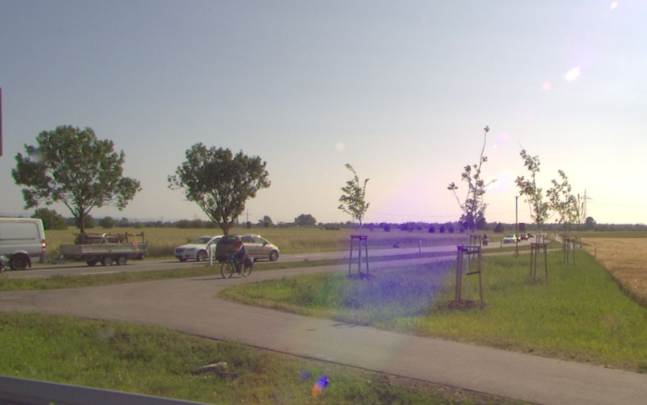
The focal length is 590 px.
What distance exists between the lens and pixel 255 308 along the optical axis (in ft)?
51.7

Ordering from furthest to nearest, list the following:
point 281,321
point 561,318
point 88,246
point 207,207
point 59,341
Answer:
point 207,207
point 88,246
point 561,318
point 281,321
point 59,341

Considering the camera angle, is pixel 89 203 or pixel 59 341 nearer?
pixel 59 341

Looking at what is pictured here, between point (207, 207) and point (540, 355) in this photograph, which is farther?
point (207, 207)

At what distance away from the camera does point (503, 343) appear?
11537mm

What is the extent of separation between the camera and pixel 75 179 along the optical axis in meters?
45.1

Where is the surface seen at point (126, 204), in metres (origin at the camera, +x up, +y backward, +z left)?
(-0.26, -50.64, 15.62)

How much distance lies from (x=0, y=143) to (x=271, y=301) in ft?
26.4

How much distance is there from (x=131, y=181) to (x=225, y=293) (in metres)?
31.8

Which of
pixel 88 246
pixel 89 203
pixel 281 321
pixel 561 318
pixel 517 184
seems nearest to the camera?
pixel 281 321

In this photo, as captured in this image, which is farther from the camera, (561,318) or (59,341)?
(561,318)

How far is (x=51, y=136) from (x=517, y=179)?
116 feet

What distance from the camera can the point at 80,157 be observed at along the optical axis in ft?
146

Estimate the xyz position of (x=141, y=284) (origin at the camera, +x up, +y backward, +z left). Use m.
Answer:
(-2.80, -21.97, 6.34)

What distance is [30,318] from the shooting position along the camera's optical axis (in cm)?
1336

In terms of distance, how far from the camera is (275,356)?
975cm

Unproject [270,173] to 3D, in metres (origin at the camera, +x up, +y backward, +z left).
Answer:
(2.69, -59.48, 4.97)

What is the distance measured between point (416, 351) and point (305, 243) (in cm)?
5995

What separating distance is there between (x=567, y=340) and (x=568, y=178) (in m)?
30.5

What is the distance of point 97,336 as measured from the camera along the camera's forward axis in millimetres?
11680

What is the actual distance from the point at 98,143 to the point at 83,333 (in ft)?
124

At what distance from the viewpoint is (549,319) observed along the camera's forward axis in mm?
14610

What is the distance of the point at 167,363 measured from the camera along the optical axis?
10.2 metres
